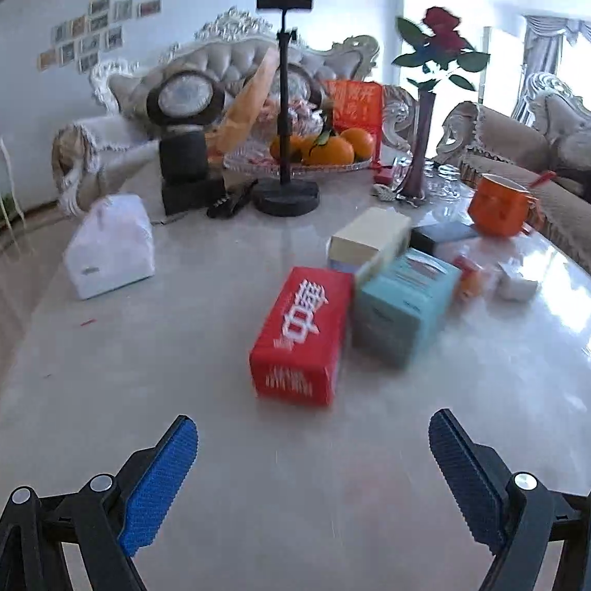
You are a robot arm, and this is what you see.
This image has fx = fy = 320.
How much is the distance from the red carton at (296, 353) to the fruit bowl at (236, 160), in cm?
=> 50.0 centimeters.
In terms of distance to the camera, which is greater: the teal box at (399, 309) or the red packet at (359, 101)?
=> The red packet.
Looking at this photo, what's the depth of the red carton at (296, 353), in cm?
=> 17.6 centimeters.
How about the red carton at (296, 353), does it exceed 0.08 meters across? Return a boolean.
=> False
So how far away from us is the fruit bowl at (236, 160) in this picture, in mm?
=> 519 millimeters.
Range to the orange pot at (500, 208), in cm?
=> 36.5 centimeters.
